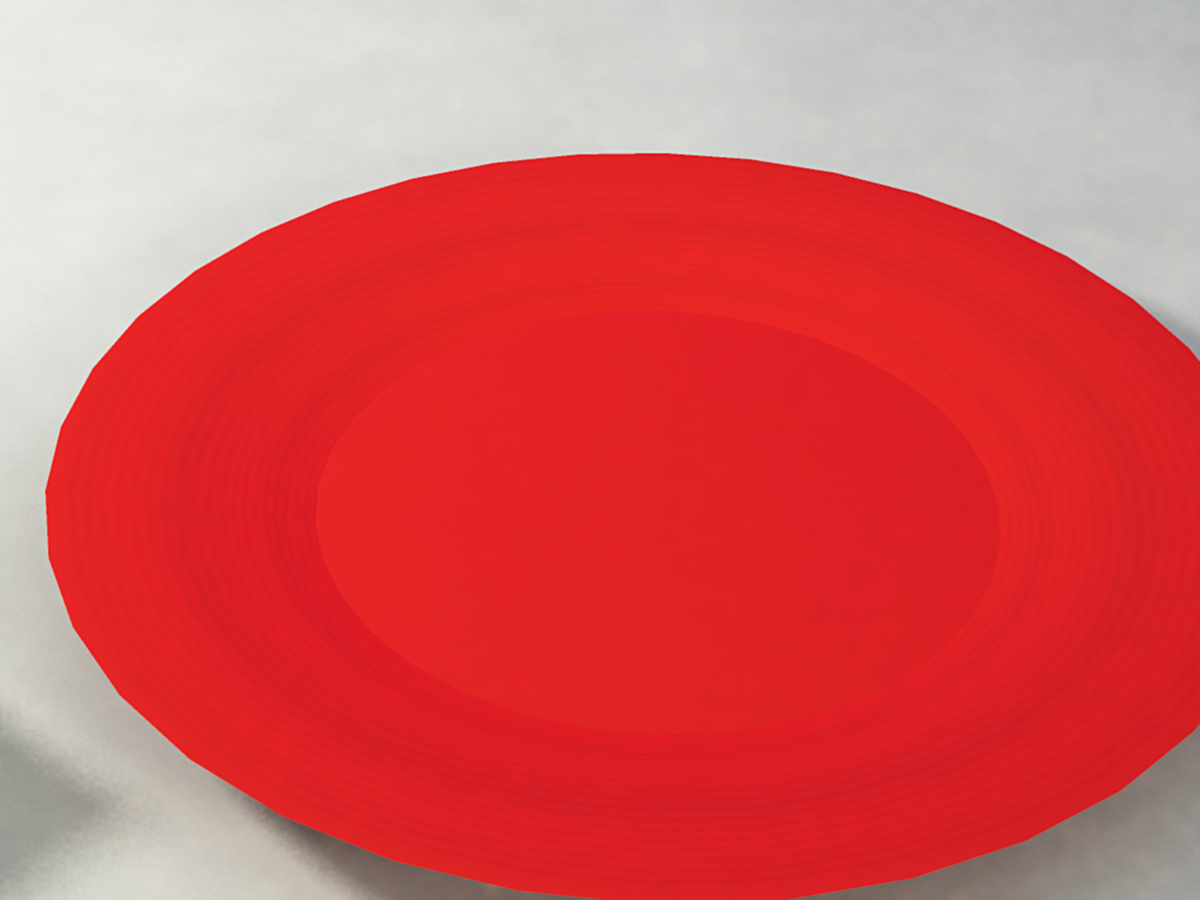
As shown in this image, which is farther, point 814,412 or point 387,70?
point 387,70

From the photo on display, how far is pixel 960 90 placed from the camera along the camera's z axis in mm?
603

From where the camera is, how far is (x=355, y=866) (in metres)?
0.37

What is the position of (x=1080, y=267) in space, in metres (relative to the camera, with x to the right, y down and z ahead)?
(0.109, -0.042, 0.497)

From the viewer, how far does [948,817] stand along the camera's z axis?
361 millimetres

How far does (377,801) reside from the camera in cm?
36.2

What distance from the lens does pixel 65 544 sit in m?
0.41

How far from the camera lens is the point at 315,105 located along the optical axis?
591 mm

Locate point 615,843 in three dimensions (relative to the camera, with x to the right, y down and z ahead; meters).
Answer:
(0.003, 0.064, 0.357)

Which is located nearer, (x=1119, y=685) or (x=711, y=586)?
(x=1119, y=685)

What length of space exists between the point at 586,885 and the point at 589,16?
1.152ft

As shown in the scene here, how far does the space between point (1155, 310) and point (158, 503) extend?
0.780ft

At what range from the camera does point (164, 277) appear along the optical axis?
1.705 feet

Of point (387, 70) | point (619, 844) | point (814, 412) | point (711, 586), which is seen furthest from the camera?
point (387, 70)

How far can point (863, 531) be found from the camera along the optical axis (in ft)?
1.44

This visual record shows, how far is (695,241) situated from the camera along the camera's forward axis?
1.693 ft

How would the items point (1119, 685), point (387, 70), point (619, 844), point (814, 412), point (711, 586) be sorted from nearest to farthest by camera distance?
point (619, 844)
point (1119, 685)
point (711, 586)
point (814, 412)
point (387, 70)

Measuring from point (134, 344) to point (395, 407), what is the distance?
0.187ft

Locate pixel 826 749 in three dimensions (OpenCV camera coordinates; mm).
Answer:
(40, 53, 384)

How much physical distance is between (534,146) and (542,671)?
0.683 feet

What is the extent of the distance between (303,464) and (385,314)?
5.3cm

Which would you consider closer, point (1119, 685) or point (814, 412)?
point (1119, 685)

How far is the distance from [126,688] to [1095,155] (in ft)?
1.02
